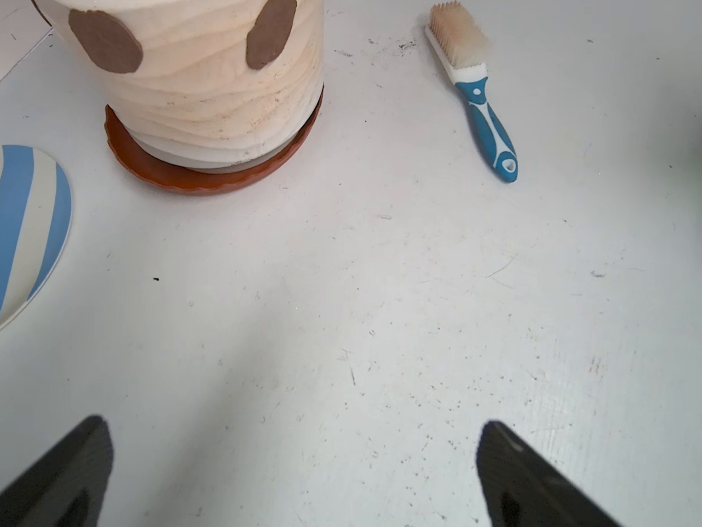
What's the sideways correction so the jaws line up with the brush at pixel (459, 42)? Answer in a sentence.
The sideways correction needed to align the end effector with the brush at pixel (459, 42) is 15.3 centimeters right.
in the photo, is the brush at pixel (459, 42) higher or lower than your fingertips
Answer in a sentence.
In the photo, the brush at pixel (459, 42) appears higher than the fingertips.
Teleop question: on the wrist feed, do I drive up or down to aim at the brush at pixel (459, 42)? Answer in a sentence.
To point right at the brush at pixel (459, 42), the image-frame shift for the gripper is up.
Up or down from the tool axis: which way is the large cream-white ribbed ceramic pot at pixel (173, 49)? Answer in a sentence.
In the tool frame, pointing straight at the large cream-white ribbed ceramic pot at pixel (173, 49) requires the gripper to move up.
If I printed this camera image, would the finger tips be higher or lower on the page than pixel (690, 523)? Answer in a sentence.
The finger tips are higher in the camera image.
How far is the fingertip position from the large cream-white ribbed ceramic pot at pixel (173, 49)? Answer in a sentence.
The distance separating the large cream-white ribbed ceramic pot from the fingertips is 20.2 centimeters.
